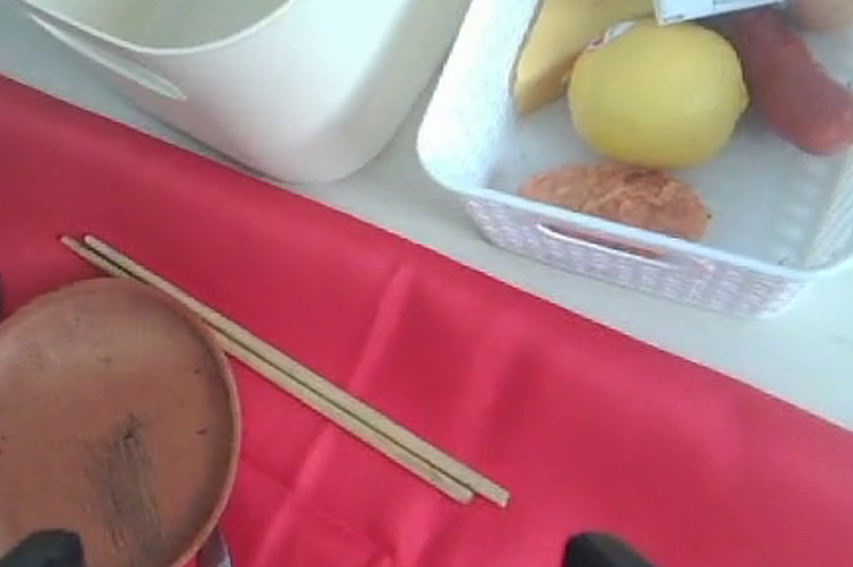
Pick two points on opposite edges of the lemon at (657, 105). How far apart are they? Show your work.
True size ≈ 5.3 cm
Edge pixels: (657, 24), (657, 166)
Size in the image = 166 - 24 = 142 px
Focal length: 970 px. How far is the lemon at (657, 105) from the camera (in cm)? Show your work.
Depth = focal length · true size / size in the image = 970 · 5.3 / 142 = 36.2 cm
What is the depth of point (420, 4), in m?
0.389
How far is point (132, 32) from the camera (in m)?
0.496
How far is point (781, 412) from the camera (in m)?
0.360
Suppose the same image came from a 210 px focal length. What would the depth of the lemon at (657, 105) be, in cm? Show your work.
Depth = focal length · true size / size in the image = 210 · 5.3 / 142 = 7.8 cm
